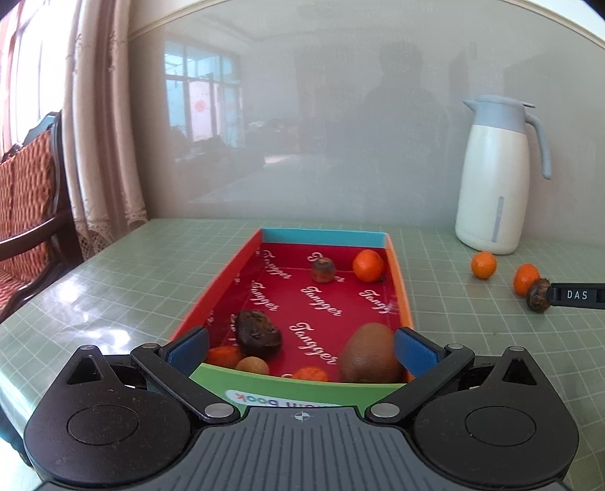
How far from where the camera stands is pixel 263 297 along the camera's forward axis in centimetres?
32.8

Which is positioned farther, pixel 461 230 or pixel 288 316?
pixel 461 230

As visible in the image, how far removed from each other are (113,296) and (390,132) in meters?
0.546

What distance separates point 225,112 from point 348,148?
0.276 metres

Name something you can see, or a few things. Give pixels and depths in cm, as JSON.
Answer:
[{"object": "kiwi", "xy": [369, 353], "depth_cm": 18.4}, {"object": "mandarin", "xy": [368, 265], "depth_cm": 33.2}]

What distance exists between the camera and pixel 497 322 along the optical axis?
0.848 feet

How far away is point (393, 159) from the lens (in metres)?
0.503

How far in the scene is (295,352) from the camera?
0.805 feet

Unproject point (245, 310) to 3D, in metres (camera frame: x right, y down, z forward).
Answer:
(-0.049, 0.043, 0.242)

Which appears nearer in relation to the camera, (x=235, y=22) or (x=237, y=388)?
(x=237, y=388)

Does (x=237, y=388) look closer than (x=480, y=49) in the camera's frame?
Yes

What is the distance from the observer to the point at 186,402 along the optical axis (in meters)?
0.062

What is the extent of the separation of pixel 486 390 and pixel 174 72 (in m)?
0.757

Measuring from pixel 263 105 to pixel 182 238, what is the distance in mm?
316

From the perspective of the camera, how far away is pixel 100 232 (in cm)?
57.7

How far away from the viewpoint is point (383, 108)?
0.466 m

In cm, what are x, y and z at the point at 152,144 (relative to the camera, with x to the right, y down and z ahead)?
(-38.3, -29.8, 60.8)

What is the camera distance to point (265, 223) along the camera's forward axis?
1.839 feet
